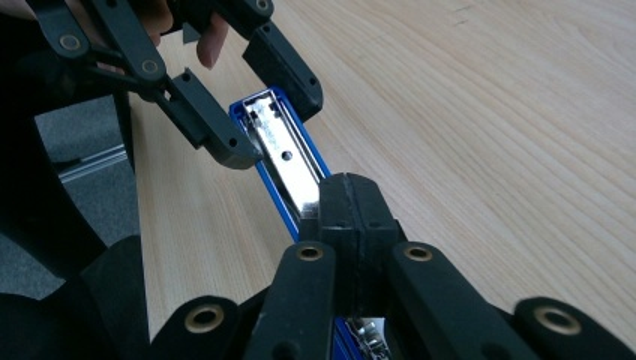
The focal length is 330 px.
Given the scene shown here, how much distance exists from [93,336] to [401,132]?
241mm

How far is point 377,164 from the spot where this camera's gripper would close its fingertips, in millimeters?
97

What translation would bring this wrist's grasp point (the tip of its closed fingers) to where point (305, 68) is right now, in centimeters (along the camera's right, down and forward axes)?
(-1.4, -5.4, 2.6)

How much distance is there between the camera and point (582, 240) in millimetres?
157

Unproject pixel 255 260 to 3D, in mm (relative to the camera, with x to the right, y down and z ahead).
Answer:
(-33, 43, 173)

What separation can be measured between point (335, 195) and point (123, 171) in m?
1.292

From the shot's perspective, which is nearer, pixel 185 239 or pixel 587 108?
pixel 185 239

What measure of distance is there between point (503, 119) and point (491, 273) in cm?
11.2

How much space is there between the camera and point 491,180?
18.5 centimetres

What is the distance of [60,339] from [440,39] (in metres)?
0.344

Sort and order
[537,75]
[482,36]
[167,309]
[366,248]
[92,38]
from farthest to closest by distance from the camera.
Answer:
[482,36] → [537,75] → [167,309] → [92,38] → [366,248]

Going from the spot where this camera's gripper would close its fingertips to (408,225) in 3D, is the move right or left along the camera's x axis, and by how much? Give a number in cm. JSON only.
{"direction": "right", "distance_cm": 4.0}

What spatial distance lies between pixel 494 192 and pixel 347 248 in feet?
0.453

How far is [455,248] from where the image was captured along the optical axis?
16.3 centimetres

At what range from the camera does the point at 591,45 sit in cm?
24.9

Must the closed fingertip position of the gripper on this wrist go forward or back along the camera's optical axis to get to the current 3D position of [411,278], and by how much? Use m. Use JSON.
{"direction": "back", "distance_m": 0.050}

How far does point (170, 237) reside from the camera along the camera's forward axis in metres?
0.189

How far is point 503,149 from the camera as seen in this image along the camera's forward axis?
0.198m

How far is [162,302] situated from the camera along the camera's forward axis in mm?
165

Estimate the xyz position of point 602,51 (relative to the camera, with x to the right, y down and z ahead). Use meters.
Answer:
(0.213, -0.096, 0.242)

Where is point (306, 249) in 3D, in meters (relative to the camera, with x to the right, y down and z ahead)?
(-0.002, 0.015, 0.072)

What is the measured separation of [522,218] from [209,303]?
167 mm

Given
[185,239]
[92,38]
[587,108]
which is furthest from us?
[587,108]

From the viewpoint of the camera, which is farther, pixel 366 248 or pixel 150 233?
pixel 150 233

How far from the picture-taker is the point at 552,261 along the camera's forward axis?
0.153m

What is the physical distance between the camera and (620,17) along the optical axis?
26.6cm
